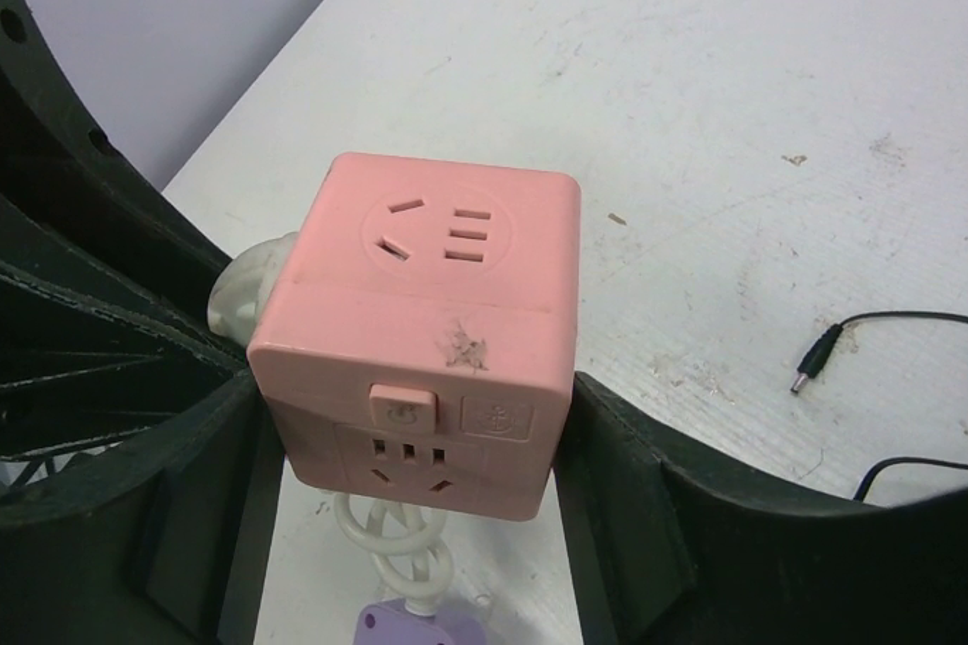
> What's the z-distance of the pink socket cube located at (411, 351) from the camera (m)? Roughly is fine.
Estimated at 0.11 m.
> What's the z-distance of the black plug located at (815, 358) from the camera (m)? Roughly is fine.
Estimated at 0.27 m.
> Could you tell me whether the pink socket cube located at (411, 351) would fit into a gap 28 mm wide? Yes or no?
No
